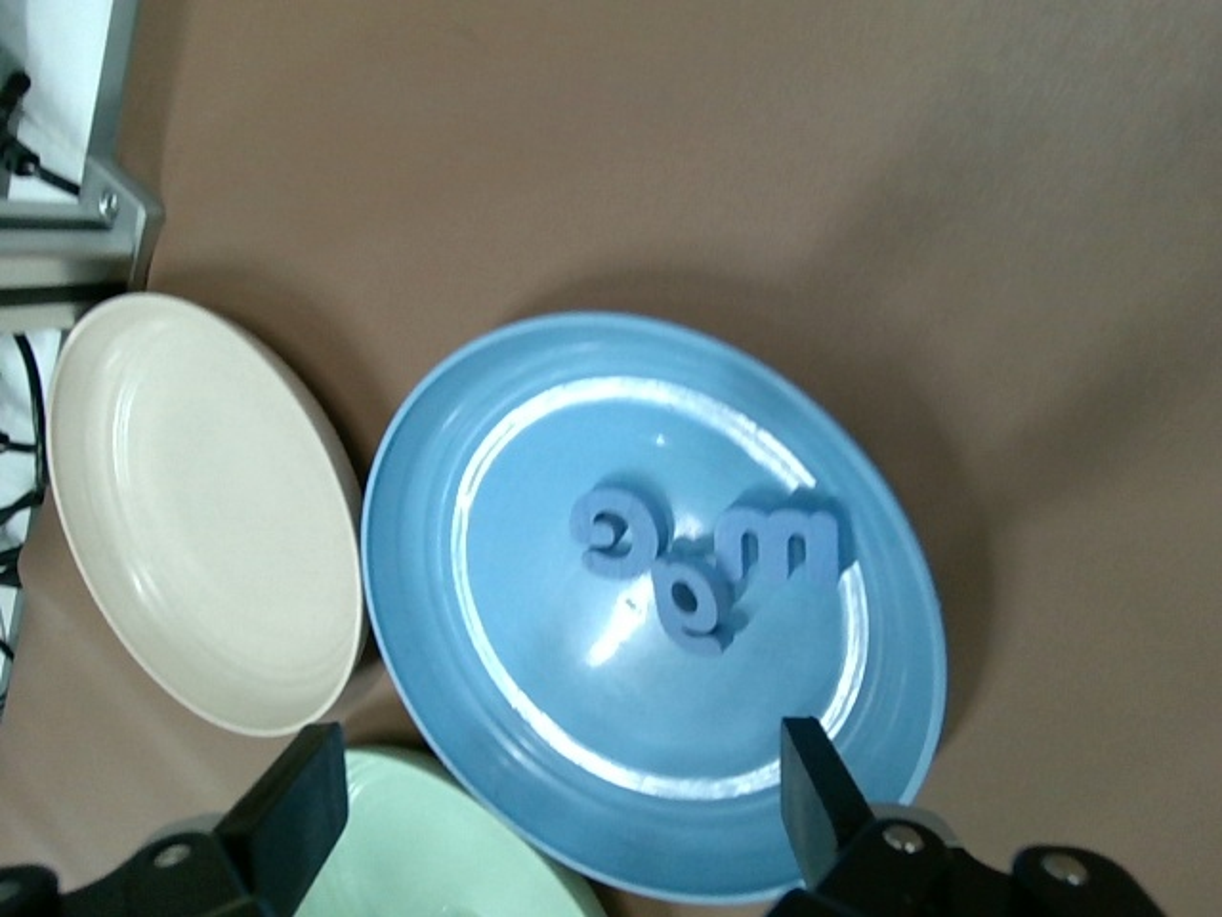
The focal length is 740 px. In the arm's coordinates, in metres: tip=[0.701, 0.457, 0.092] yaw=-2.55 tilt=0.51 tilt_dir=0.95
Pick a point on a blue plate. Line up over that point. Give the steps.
Blue plate: pixel (579, 650)
Going straight down, the gripper lands at: (687, 597)
Gap right in the picture ~ -0.044 m
Gap up in the picture ~ -0.035 m
Picture right, in the arm's axes = (cos(yaw), sin(yaw)) = (cos(-2.55), sin(-2.55)) = (-0.830, -0.558)
Picture up, in the arm's axes = (-sin(yaw), cos(yaw)) = (0.558, -0.830)
Move = gap right * picture right + gap up * picture up = -0.044 * (-0.830, -0.558) + (-0.035) * (0.558, -0.830) = (0.017, 0.054) m
New position = tip + move = (0.701, 0.457) + (0.017, 0.054) = (0.718, 0.511) m
Distance to move = sqrt(0.017**2 + 0.054**2) = 0.057 m
Lined up to begin with (within 0.02 m)? 0.057 >= 0.02, so no
